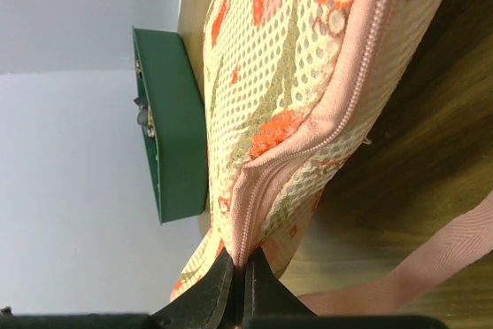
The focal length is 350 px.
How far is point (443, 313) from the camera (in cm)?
16.2
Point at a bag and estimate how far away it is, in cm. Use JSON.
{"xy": [303, 69], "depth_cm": 10.1}
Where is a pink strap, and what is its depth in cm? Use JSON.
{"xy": [473, 233], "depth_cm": 13.3}
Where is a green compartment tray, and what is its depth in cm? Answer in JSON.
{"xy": [177, 152], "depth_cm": 49.3}
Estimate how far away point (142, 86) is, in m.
0.704
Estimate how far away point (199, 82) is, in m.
0.547
